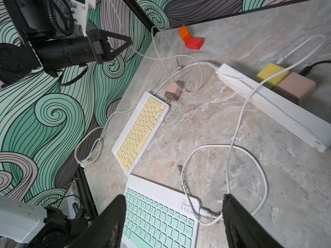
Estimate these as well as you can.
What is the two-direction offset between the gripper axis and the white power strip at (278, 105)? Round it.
17 cm to the right and 1 cm up
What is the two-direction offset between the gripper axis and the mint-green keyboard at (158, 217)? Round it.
3 cm to the left and 24 cm down
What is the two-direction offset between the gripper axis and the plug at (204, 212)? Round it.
6 cm to the right and 17 cm down
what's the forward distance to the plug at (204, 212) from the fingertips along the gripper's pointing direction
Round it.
10 cm
